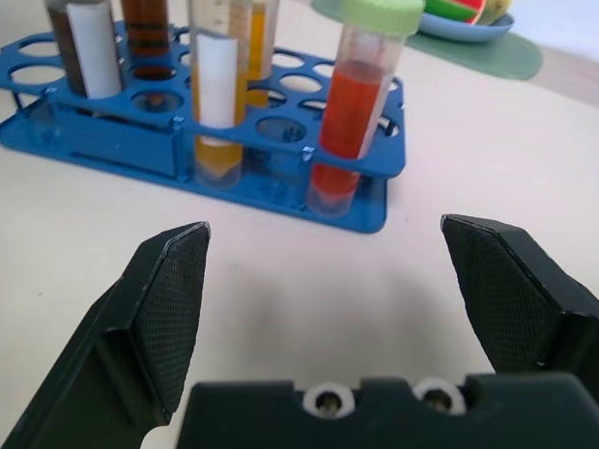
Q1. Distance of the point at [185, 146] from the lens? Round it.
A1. ~9 inches

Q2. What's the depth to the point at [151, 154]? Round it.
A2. ~8 inches

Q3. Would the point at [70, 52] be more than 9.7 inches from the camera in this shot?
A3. No

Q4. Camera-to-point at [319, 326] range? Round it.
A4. ~7 inches

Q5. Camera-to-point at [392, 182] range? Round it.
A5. ~10 inches

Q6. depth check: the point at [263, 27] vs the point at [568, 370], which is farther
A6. The point at [263, 27]

